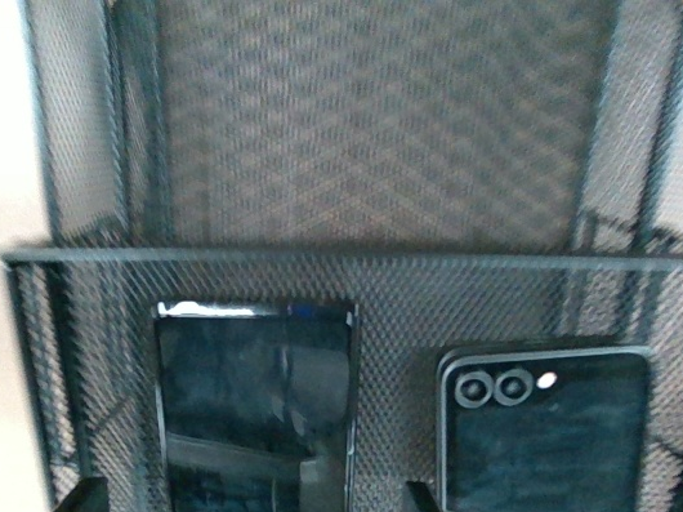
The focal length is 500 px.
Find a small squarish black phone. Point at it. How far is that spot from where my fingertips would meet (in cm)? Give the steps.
Where the fingertips would meet: at (260, 493), depth ≈ 16.4 cm
Small squarish black phone: at (545, 445), depth ≈ 18.5 cm
Forward = object depth - fingertip depth = 18.5 - 16.4 = 2.1 cm
Right of the fingertips ≈ 10.5 cm
Down from the fingertips ≈ -1.0 cm
Straight-line distance = sqrt(forward^2 + right^2 + down^2) = sqrt(2.1^2 + 10.5^2 + (-1.0)^2) = 10.8 cm
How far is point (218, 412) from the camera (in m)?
0.233
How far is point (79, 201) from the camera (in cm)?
19.4
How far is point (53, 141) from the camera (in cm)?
17.4
